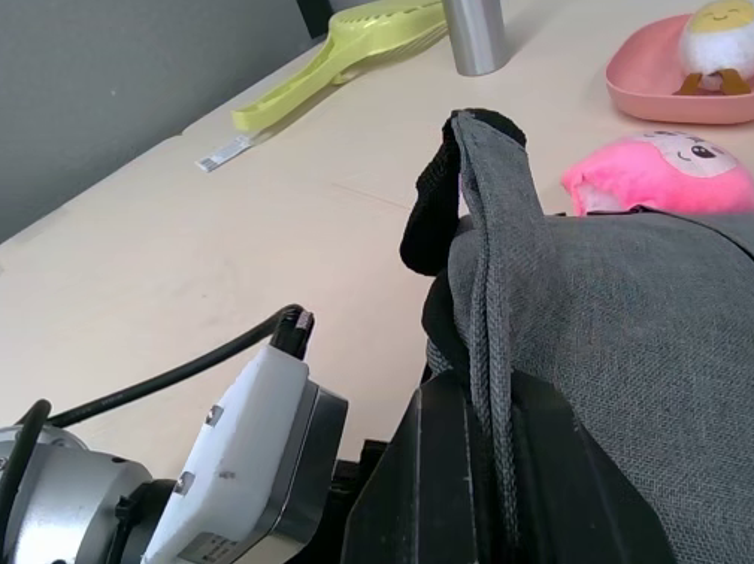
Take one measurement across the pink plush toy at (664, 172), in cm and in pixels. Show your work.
Actual size ≈ 10.0 cm
Edges: (563, 174), (747, 171)
Apparent size = √((747 − 563)² + (174 − 171)²) = 184 px
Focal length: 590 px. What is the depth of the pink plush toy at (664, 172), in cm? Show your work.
Distance = focal length × actual size / apparent size = 590 × 10.0 / 184 = 32.1 cm
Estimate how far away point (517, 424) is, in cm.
7.4
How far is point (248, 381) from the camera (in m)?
0.144
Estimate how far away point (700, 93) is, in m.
0.437
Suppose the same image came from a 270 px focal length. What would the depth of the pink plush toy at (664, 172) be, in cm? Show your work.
Distance = focal length × actual size / apparent size = 270 × 10.0 / 184 = 14.7 cm
